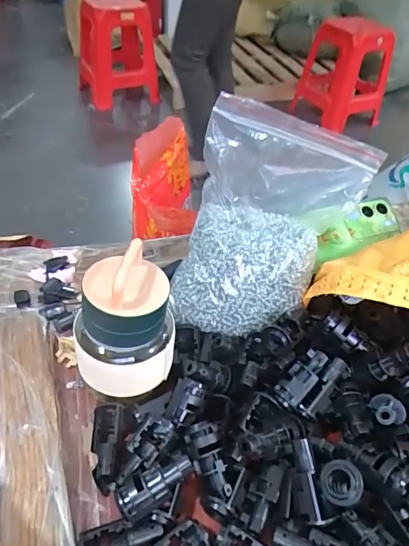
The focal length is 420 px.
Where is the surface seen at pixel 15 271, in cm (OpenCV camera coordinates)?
(-19.1, -0.2, 42.6)

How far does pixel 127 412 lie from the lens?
0.324 metres

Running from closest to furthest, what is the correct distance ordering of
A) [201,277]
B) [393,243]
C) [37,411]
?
1. [37,411]
2. [201,277]
3. [393,243]

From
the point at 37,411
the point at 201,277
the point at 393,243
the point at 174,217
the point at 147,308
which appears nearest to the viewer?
the point at 147,308

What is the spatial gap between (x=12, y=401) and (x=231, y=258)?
0.208 meters

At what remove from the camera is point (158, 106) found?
254.6cm

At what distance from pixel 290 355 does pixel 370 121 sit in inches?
97.96

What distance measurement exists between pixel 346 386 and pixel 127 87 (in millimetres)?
2514

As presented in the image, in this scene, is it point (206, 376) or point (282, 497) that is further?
point (206, 376)

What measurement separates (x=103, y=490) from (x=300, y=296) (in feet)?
0.722

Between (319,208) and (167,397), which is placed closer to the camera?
(167,397)

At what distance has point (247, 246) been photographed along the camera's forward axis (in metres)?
0.356

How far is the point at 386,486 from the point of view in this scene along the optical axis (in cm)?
27.6

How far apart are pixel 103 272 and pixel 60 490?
0.151 meters

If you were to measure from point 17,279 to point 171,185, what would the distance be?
42.4 cm

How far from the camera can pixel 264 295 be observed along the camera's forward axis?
1.174 ft

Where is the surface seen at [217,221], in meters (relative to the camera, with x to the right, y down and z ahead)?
(0.011, -0.047, 0.387)

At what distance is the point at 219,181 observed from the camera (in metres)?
0.389

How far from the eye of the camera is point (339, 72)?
213.0 cm

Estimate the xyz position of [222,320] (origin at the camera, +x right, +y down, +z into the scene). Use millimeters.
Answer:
(16, 41, 371)

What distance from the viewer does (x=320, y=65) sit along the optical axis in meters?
2.315

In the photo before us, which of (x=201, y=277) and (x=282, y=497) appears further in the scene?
(x=201, y=277)

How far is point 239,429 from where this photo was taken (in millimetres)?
307
